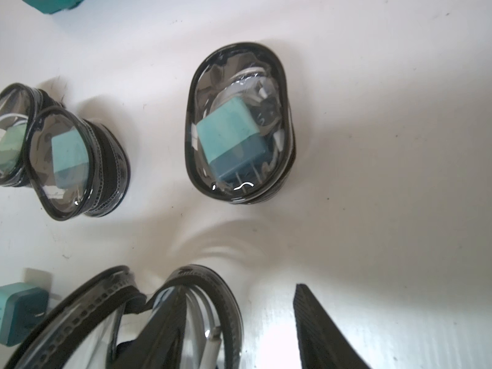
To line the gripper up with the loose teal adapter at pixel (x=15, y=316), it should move 20.7 centimeters to the left and 10.5 centimeters down.
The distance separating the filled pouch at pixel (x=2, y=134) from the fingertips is 29.7 centimeters.
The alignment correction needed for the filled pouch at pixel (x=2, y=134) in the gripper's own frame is 25.2 centimeters to the left and 3.0 centimeters up.
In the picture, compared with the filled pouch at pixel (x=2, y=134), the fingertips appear lower.
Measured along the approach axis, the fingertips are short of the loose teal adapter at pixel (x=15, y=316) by 5.6 centimeters.
